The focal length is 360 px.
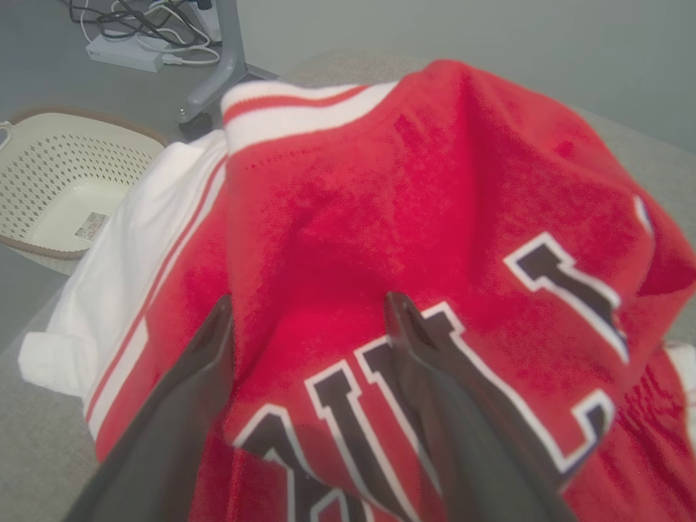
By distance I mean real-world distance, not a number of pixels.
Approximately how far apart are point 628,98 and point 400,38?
0.320m

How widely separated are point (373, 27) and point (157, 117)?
504 mm

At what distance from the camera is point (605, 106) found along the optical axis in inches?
19.45

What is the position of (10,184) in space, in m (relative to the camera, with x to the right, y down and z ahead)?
(-0.537, -0.124, 0.514)

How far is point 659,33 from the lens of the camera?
1.353 feet

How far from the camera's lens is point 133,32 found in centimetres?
89.1

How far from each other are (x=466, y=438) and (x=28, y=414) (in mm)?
174

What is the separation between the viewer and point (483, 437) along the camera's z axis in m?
0.062

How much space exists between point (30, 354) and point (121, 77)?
952mm

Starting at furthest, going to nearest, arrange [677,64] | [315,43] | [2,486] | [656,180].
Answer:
[315,43] → [677,64] → [656,180] → [2,486]

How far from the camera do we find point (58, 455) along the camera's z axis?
0.406 ft

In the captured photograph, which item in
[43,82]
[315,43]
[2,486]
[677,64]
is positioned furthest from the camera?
[43,82]

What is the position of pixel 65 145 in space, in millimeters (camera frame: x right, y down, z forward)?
(-478, -198, 563)

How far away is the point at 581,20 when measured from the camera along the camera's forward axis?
0.438 meters

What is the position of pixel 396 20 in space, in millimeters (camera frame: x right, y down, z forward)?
(71, -355, 536)

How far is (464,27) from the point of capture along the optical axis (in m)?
0.503

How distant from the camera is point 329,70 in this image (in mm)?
265

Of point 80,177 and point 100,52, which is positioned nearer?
point 80,177

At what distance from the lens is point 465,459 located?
2.43 inches

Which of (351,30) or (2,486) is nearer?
(2,486)

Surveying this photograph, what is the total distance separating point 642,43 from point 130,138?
2.294ft

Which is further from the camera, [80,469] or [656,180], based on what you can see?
[656,180]

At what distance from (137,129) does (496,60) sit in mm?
539
